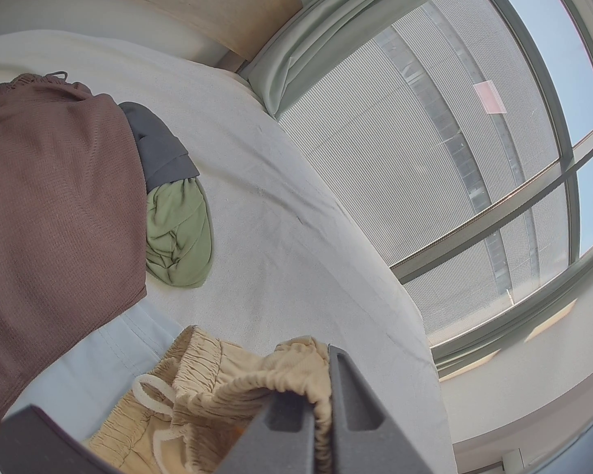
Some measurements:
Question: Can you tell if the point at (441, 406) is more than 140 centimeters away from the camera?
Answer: no

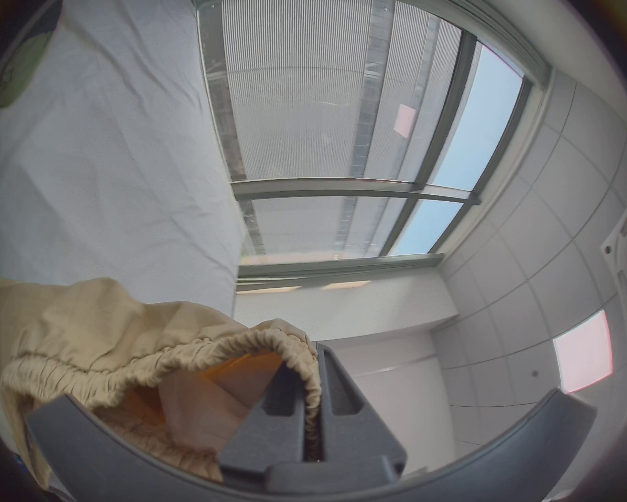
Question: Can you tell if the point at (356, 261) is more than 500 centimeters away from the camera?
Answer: no

